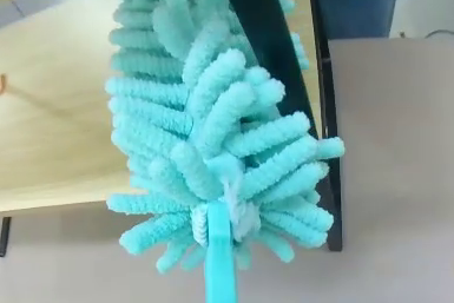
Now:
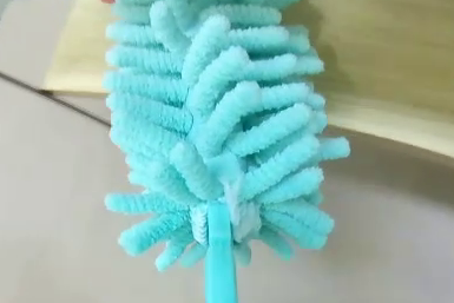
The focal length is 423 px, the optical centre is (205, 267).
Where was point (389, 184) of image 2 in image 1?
hidden
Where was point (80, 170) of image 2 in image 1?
out of view
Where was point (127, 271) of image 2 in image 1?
out of view
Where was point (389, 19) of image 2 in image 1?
[62, 124]
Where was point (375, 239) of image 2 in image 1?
[156, 281]
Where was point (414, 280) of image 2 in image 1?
out of view
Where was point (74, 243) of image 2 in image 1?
out of view
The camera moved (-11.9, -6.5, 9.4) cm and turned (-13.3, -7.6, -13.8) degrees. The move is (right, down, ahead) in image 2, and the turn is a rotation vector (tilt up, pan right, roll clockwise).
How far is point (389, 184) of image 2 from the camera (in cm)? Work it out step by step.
Same point in image 1: hidden, so can't triangulate
Estimated depth ≈ 31.2 cm
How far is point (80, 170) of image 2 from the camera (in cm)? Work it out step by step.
Same point in image 1: out of view, so can't triangulate
Estimated depth ≈ 45.2 cm
